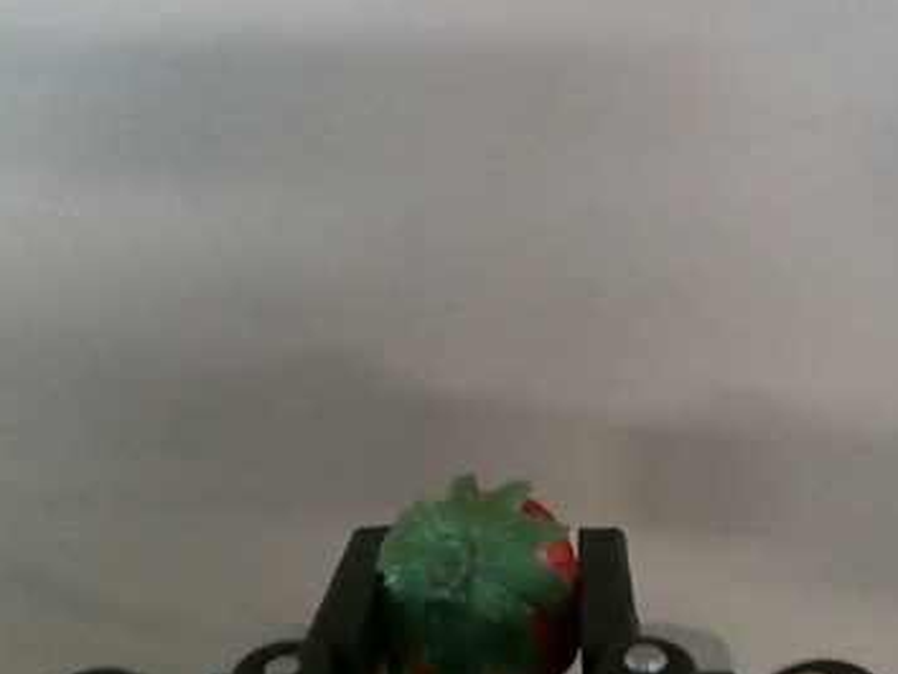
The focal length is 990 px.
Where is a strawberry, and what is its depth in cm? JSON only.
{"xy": [476, 614], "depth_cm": 13.4}
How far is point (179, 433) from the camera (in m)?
0.237
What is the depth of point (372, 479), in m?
0.231
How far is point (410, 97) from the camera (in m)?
0.213
